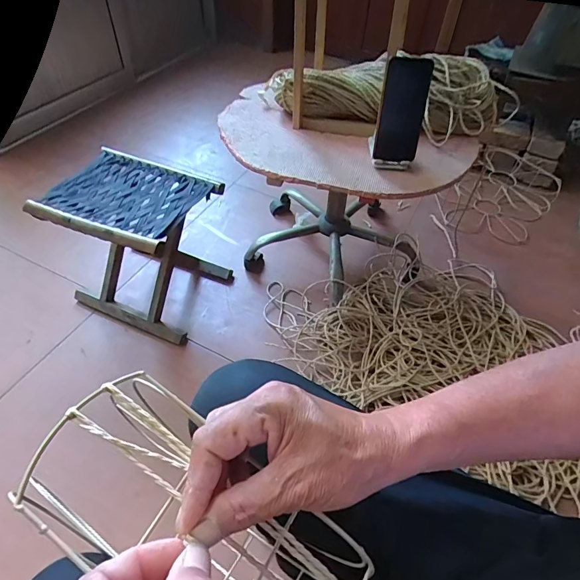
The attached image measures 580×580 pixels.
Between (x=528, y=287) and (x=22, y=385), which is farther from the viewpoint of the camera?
(x=528, y=287)

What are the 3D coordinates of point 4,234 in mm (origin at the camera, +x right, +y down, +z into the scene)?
(-818, -159, 1159)

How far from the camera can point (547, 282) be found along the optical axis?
3.789 feet

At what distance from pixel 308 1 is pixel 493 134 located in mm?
835

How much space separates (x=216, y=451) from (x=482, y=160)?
53.44 inches

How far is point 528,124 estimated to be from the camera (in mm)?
1323

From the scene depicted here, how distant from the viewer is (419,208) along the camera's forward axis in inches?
49.51

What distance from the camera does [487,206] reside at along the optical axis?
1303 millimetres

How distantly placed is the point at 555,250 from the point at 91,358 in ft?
4.281

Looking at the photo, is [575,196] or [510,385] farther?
[575,196]

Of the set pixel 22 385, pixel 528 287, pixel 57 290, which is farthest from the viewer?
pixel 528 287

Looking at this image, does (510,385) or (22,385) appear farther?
(22,385)

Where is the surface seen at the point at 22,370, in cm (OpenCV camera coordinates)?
(-59.2, 17.9, 89.5)

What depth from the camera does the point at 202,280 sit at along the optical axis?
1067 mm

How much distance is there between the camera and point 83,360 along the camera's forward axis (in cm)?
90.4

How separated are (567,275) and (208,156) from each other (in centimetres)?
118.5

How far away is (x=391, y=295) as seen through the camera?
1.046m

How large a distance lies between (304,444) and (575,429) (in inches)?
8.36

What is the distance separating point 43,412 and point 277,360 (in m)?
0.491

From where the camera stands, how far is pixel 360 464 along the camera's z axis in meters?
0.247

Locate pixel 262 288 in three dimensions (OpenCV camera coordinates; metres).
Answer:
(-0.073, -0.004, 1.070)

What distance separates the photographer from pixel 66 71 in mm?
1535

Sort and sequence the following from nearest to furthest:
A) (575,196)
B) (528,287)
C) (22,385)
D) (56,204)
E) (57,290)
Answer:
(56,204) → (22,385) → (57,290) → (528,287) → (575,196)
